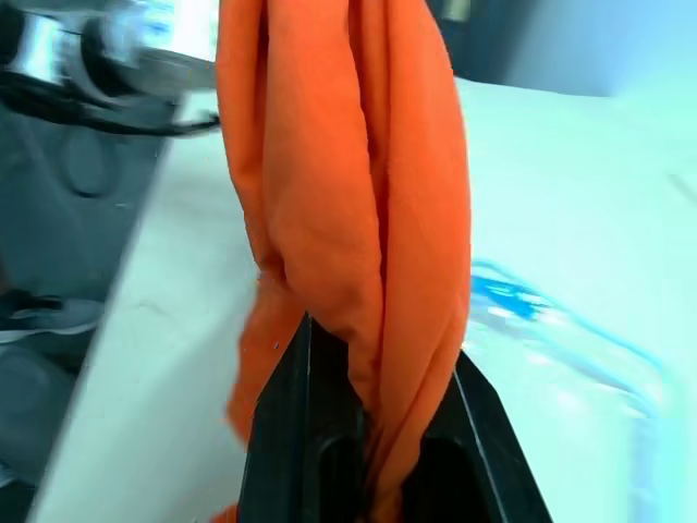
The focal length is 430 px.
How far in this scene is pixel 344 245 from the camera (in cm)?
6.0

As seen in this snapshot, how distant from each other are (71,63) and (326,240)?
305 millimetres

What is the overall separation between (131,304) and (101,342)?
0.104ft

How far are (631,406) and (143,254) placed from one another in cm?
34.2

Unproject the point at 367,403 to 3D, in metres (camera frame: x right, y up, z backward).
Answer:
(0.004, -0.021, -0.061)

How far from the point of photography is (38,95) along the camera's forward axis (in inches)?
11.12

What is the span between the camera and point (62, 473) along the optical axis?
208 mm

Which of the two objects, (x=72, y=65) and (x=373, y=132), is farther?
(x=72, y=65)

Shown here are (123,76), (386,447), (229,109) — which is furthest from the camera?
(123,76)

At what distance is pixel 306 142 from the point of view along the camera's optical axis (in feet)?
0.201

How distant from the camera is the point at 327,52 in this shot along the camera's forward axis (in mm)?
62

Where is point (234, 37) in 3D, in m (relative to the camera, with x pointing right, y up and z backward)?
(-0.019, 0.040, -0.077)

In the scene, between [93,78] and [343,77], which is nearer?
[343,77]

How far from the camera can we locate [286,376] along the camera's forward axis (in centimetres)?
6.2

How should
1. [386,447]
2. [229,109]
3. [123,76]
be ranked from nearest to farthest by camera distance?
1. [386,447]
2. [229,109]
3. [123,76]

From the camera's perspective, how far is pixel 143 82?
271mm

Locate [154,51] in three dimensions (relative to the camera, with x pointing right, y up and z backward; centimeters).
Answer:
(-10.9, 12.2, -25.0)

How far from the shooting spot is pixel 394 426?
2.35 inches

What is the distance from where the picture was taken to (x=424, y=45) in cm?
6.3

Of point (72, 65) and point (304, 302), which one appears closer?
point (304, 302)

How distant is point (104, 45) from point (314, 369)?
0.951 feet

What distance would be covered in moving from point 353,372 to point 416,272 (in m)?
0.017
